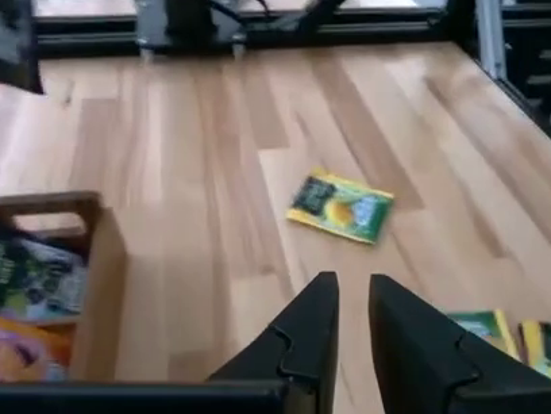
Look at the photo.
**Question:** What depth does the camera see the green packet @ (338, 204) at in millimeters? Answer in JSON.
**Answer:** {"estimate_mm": 371}

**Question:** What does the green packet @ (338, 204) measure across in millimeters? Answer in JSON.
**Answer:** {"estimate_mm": 77}

